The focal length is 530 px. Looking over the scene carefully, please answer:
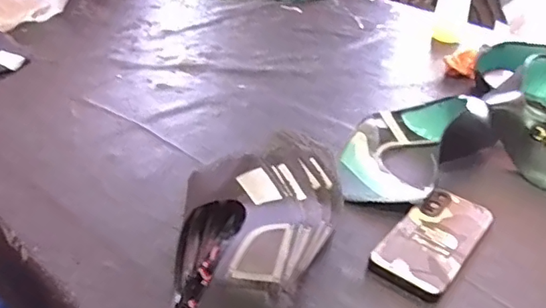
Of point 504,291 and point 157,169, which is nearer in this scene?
point 504,291

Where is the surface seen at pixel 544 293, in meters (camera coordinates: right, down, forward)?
(0.268, 0.138, 0.521)

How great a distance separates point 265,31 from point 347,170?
1.872 ft

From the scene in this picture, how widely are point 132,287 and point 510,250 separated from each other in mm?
392

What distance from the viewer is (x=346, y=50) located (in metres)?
1.040

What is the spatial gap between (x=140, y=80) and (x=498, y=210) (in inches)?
23.33

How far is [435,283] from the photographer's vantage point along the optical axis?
1.668 feet

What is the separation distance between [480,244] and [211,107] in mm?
445

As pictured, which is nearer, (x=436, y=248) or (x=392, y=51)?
(x=436, y=248)

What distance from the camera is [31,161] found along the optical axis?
26.10 inches

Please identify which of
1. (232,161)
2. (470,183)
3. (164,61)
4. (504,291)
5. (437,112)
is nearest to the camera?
(504,291)

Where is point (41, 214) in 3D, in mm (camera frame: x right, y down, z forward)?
(-255, 67, 581)

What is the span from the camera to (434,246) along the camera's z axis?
1.814 ft

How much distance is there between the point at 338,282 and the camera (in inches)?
20.34

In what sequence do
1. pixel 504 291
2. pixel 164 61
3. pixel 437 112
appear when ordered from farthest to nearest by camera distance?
pixel 164 61 → pixel 437 112 → pixel 504 291

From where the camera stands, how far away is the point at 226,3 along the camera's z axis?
4.248 ft

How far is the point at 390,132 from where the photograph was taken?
0.731 meters

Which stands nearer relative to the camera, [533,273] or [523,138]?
[533,273]

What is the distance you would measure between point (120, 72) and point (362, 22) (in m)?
0.553

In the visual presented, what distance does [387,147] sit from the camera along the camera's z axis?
0.712 m

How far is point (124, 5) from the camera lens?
48.13 inches

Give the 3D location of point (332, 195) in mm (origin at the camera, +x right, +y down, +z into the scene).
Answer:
(64, 45, 572)

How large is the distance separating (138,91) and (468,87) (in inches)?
22.09
